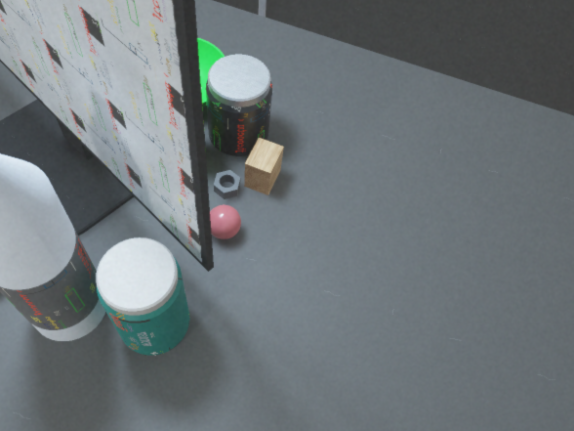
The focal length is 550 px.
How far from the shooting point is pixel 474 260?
715 mm

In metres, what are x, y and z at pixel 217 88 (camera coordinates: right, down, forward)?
(-0.085, -0.155, 0.669)

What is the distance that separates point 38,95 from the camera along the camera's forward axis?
658 mm

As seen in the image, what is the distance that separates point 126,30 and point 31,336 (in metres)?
0.411

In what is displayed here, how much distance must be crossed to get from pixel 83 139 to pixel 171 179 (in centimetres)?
20.7

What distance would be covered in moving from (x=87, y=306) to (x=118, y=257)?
0.098 meters

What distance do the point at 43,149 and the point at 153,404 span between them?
0.373m

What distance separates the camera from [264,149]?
70.8cm

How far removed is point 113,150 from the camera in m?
0.561

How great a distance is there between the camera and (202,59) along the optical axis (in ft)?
2.705

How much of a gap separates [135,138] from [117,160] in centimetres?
10.2

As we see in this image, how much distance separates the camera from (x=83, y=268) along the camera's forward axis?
0.540m

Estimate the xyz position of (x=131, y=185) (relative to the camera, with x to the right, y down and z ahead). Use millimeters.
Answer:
(-170, -33, 595)

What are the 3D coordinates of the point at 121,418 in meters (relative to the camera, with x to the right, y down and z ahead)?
(-0.176, 0.216, 0.583)

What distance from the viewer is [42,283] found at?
48.8 centimetres

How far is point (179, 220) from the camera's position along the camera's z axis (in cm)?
54.1

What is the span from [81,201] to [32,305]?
0.680 feet

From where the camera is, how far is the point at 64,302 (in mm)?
537
